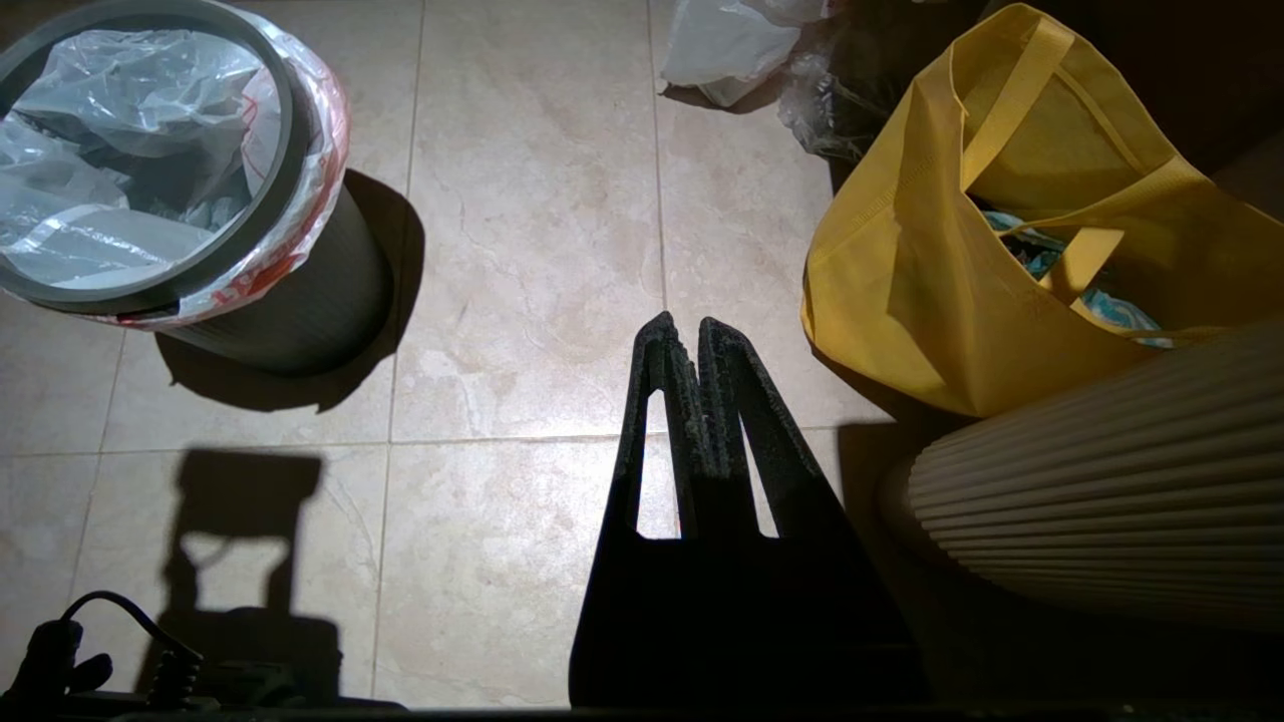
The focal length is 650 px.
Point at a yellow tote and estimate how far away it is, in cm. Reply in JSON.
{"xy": [1023, 128], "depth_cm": 50.3}
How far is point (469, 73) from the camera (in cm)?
83.4
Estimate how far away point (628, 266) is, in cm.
75.8
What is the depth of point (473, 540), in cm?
66.5
